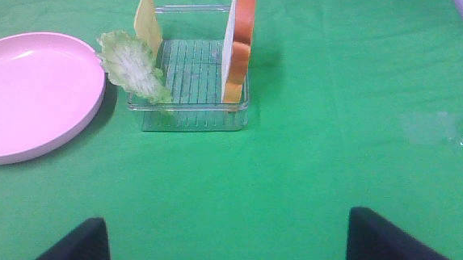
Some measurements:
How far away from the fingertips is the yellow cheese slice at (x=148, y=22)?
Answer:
17.4 inches
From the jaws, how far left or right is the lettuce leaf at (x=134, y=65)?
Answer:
3.6 inches left
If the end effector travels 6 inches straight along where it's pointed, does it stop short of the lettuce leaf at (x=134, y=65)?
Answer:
yep
